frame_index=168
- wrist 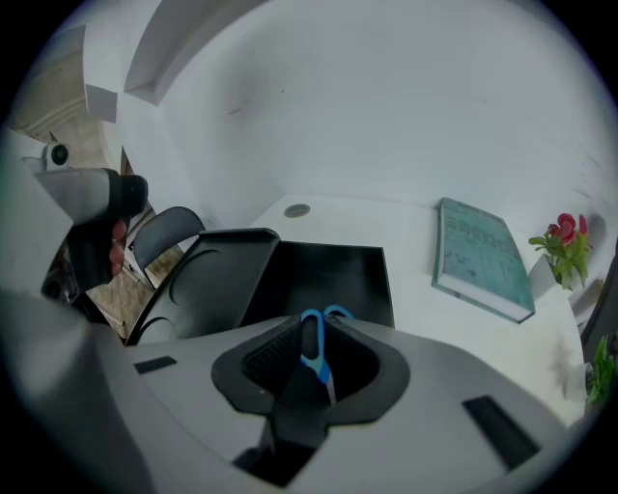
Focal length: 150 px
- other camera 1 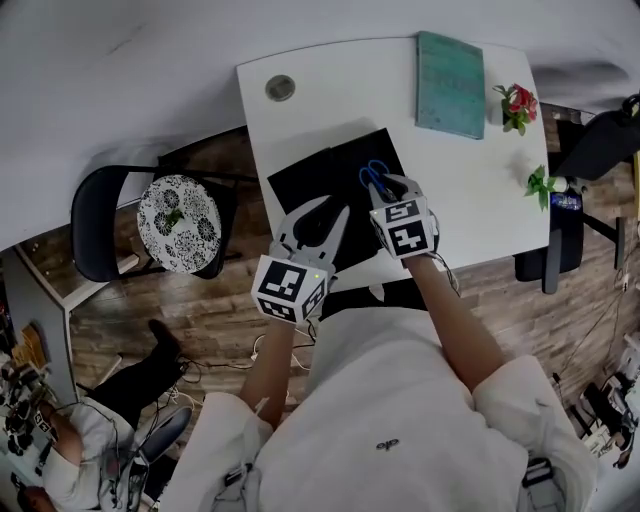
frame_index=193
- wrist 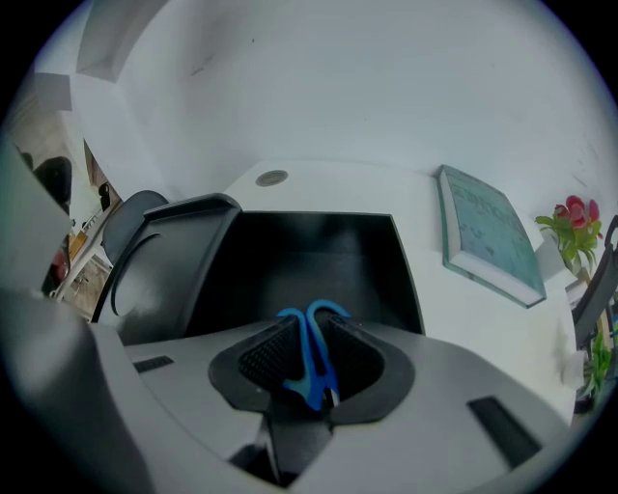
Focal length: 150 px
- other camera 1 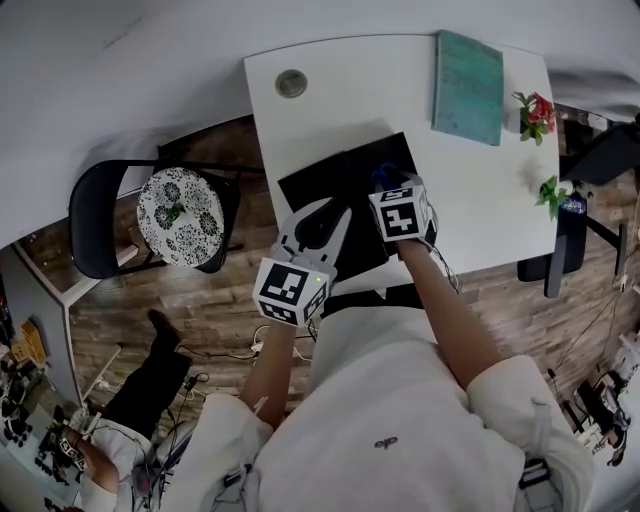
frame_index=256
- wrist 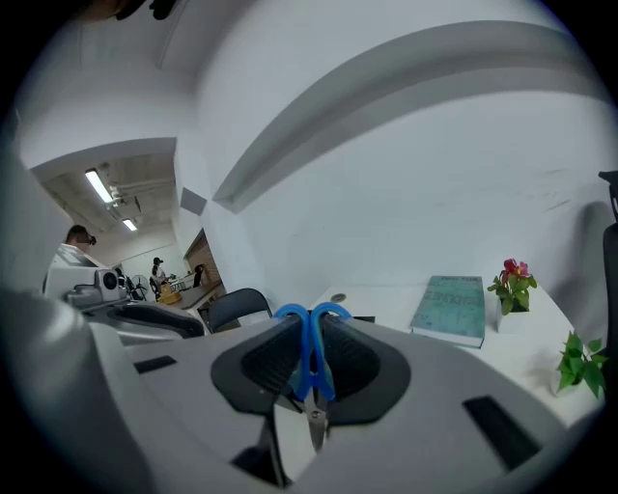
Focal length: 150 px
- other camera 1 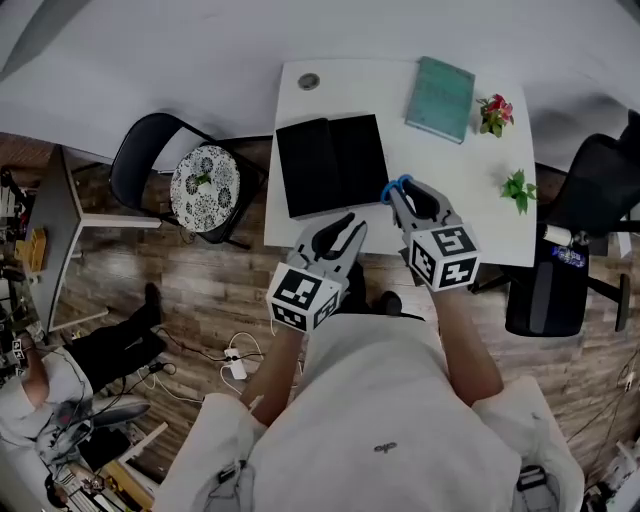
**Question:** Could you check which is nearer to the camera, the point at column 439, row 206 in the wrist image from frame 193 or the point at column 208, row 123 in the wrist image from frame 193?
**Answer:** The point at column 439, row 206 in the wrist image from frame 193 is closer to the camera.

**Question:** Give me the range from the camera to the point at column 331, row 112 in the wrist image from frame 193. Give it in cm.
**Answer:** 22.3 centimetres.

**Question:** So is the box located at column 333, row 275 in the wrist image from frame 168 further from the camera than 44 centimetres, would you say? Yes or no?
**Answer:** no

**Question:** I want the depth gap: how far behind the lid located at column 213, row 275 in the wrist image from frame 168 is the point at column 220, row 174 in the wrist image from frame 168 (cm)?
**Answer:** By about 35.4 centimetres.

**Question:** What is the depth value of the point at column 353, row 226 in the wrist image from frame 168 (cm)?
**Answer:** I'd estimate 28.7 centimetres.

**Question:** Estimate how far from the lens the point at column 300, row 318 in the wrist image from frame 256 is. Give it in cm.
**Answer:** Looks like 10.5 centimetres.

